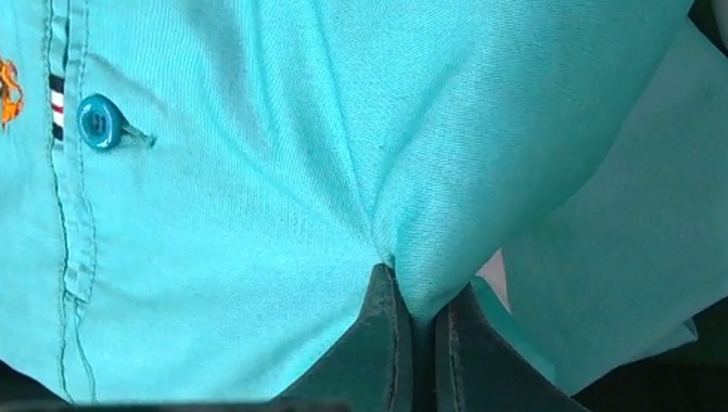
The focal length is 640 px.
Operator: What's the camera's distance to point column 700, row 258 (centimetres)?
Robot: 18.1 cm
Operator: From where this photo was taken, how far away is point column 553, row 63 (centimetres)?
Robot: 10.7 cm
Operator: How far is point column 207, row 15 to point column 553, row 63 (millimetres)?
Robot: 97 mm
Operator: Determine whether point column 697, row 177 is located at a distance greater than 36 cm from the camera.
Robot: no
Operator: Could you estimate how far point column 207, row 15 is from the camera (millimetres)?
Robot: 167 mm
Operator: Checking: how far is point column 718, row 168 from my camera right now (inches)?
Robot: 6.9 in
